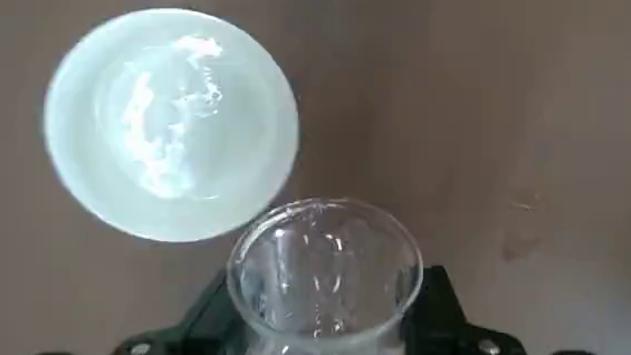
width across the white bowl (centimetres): 12
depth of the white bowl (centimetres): 25
